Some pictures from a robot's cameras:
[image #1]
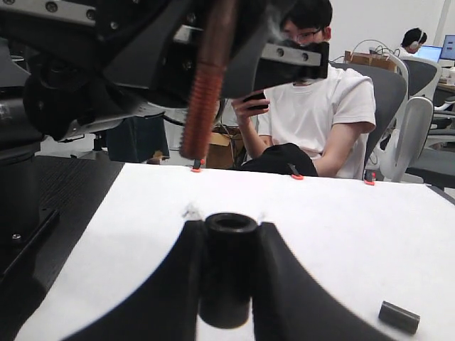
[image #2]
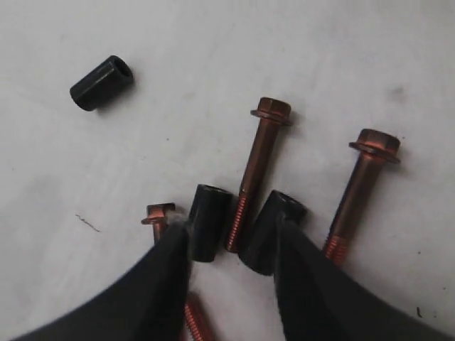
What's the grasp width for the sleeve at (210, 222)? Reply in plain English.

About 1.8 centimetres.

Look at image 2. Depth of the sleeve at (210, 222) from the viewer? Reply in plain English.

Roughly 16.2 centimetres.

